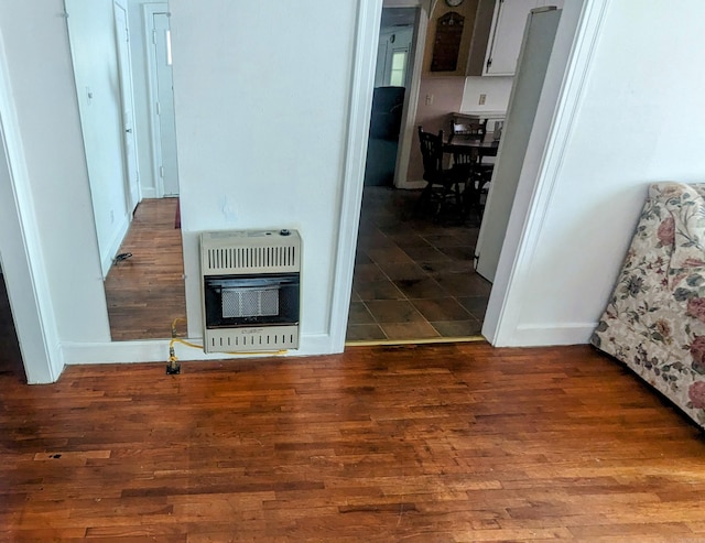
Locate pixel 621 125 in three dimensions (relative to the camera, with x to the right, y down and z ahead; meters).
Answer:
(1.23, -0.67, 2.19)

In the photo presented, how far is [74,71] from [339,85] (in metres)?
0.97

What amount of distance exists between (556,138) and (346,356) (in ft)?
4.70

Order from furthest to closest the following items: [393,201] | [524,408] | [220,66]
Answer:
1. [393,201]
2. [524,408]
3. [220,66]

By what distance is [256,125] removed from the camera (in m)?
1.93

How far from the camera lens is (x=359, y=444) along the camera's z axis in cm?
188

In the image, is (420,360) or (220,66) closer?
(220,66)

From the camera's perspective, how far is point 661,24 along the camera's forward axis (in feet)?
6.64

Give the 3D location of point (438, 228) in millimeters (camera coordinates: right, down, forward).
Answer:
(805, -400, 4453)

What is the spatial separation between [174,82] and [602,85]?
5.88ft

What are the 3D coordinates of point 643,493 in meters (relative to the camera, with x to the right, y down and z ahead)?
(1.07, 0.82, 1.75)

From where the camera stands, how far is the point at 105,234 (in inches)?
83.3

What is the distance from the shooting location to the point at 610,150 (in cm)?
223

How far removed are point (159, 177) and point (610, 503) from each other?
2.22 metres

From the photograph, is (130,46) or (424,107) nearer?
(130,46)

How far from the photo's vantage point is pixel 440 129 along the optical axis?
5.60 m

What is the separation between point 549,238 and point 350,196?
41.0 inches

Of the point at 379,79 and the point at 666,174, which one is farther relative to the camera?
the point at 379,79

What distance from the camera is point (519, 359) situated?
8.21 feet

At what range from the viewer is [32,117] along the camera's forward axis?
5.74 ft

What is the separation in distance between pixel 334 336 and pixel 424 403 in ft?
1.83

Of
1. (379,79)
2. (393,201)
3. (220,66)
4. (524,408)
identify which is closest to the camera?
(220,66)

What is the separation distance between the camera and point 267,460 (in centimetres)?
177
